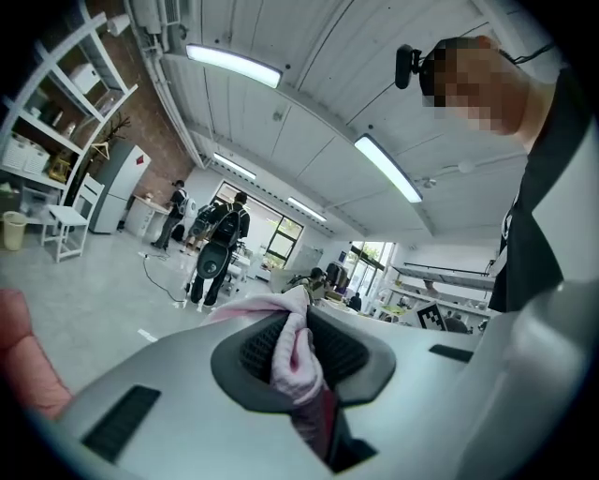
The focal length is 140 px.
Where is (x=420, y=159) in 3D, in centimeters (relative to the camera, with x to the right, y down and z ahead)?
(165.4, -106.6, 142.9)

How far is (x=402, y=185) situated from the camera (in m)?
1.574

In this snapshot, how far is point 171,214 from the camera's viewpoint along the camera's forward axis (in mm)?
2672

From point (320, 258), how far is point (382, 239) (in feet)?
8.041

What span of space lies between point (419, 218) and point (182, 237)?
671.9cm

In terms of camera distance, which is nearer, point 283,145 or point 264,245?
point 283,145

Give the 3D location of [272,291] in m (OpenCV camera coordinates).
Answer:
(-0.817, 1.653, 4.233)

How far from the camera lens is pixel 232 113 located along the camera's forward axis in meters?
2.042

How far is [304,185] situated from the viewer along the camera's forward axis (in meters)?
3.631

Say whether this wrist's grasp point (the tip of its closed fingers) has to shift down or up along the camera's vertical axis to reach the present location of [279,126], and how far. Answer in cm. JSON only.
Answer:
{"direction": "up", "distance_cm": 197.5}

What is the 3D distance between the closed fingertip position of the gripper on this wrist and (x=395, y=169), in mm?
1963

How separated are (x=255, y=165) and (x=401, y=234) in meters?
4.252

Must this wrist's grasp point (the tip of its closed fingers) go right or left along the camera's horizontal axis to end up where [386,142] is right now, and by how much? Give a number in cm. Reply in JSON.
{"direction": "right", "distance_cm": 115.6}

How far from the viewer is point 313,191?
12.206ft

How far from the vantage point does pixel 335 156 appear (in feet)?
7.303

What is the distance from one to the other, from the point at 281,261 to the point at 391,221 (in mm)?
4036

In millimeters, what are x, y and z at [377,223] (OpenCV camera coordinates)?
(2198, -408, 3660)

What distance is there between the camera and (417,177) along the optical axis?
170.6 centimetres

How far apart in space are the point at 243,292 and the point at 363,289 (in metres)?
4.587

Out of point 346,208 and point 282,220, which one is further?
point 282,220

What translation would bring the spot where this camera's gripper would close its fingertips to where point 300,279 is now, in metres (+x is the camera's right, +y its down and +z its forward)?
(0.027, 0.720, 2.458)

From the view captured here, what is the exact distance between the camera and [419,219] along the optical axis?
86.59 inches

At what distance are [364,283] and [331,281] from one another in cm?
135.4

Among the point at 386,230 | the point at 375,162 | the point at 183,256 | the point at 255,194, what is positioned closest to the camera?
the point at 375,162

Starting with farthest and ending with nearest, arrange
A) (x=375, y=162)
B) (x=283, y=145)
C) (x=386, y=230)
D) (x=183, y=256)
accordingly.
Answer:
(x=386, y=230), (x=183, y=256), (x=283, y=145), (x=375, y=162)

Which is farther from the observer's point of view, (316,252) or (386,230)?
(316,252)

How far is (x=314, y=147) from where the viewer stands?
223.3 centimetres
